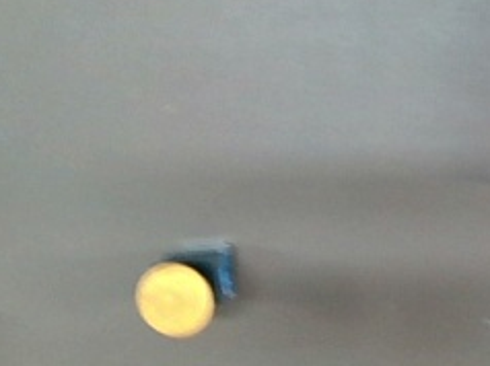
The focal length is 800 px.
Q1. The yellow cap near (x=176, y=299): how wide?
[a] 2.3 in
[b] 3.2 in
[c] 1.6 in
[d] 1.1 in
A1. c

